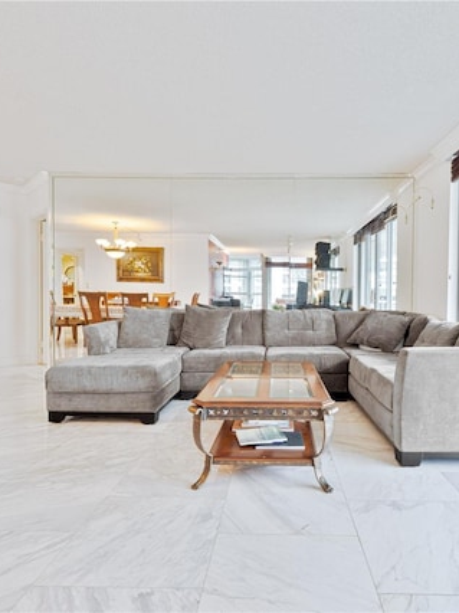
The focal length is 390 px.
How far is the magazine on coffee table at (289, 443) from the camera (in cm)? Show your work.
Edge pixels: (256, 446), (304, 446)
True size ~ 26.5 cm
Size in pixels = 304 - 256 = 48 px
Depth = focal length * true size / size in pixels = 390 * 26.5 / 48 = 215.3 cm
